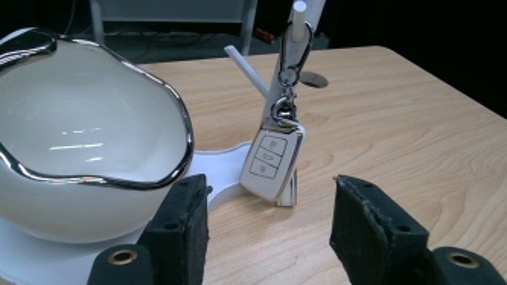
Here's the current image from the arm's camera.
Query: The white bowl seen at (73, 139) never gets reached by a sideways scan starting at the image centre if the scan goes which way, left or right?
Result: right
Query: Which image direction, left or right, takes a centred tool toward the white bowl seen at (73, 139)?
Result: left
